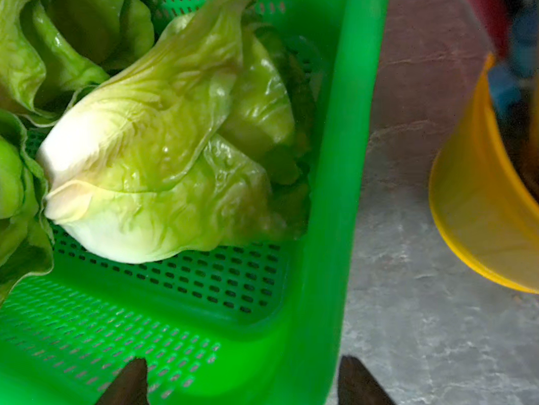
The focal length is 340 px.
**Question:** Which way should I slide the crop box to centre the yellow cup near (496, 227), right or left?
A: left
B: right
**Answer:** B

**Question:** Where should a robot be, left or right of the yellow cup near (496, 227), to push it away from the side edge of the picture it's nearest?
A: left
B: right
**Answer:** B

